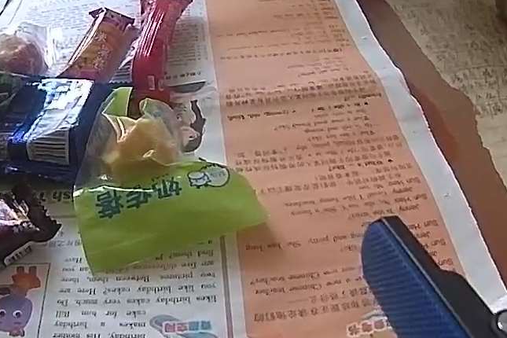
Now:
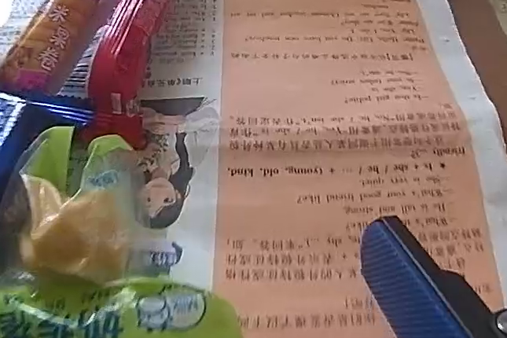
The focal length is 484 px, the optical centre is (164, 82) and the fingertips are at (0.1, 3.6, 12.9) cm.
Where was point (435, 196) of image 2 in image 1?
[364, 120]
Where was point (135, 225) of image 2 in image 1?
[177, 143]
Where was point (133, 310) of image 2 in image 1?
[185, 178]
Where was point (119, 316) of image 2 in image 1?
[178, 182]
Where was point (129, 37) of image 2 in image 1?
[154, 45]
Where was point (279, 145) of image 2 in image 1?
[258, 100]
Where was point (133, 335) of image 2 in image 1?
[188, 191]
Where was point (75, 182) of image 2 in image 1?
[139, 116]
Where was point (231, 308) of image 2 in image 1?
[245, 178]
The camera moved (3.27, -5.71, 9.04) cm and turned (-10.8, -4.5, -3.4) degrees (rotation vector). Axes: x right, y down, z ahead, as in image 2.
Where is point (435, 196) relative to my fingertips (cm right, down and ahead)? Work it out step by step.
Match in image 1: (364, 120)
Lens distortion: too large to triangulate
Depth by eye ≈ 14.4 cm
Right of the camera ≈ 9.3 cm
Down from the camera ≈ 3.9 cm
From the fingertips = (right, down, depth) - fingertips = (9.3, 3.9, 14.4) - (0.1, 3.6, 12.9) = (9.2, 0.3, 1.5) cm
Between the fingers? no
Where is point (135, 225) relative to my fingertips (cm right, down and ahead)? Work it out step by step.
Match in image 1: (177, 143)
Lens distortion: small
Without the rotation = (177, 143) rotated by (10.8, 4.5, 3.4) degrees = (214, 53)
Shift in y = 53 - 225 = -172 px
Pixels from centre = 53 - 82 = -29 px
Depth = (focal length · move down - pixels from centre · move ahead) / shift = (484 · (-5.71) - (-29) · 9.04) / (-172) = (-2763.64 - (-262.16)) / (-172) = -2501.48 / (-172) = 14.5 cm
Right of the camera = (x - centre x) · depth / focal length = (135 - 164) · 14.5 / 484 = -0.9 cm
Down from the camera = (y - centre y) · depth / focal length = (225 - 82) · 14.5 / 484 = 4.3 cm
From the fingertips = (right, down, depth) - fingertips = (-0.9, 4.3, 14.5) - (0.1, 3.6, 12.9) = (-1.0, 0.7, 1.6) cm
Between the fingers? maybe
